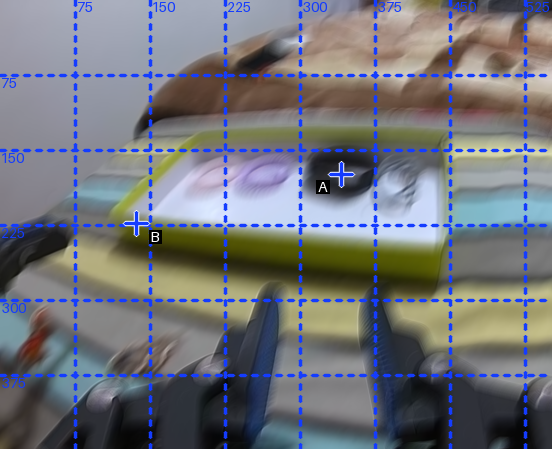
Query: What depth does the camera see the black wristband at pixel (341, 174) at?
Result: 29.9 cm.
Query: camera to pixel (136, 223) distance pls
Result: 29.2 cm.
